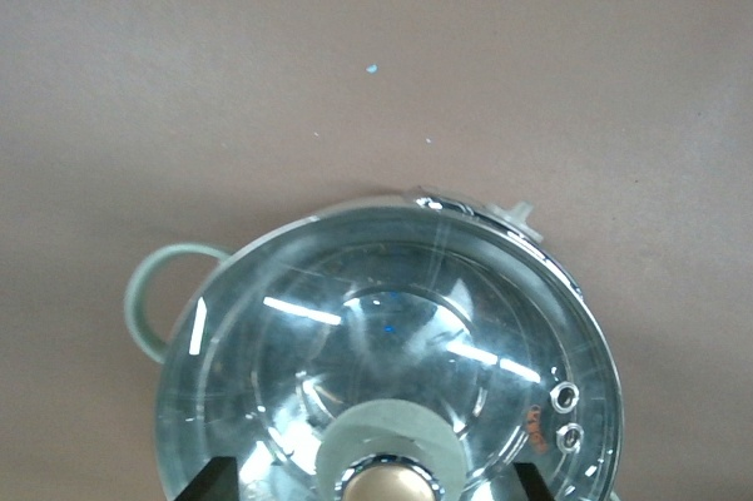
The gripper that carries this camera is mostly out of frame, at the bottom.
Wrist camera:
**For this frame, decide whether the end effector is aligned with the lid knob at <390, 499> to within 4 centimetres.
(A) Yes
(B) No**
(A)

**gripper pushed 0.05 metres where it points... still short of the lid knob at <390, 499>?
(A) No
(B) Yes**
(A)

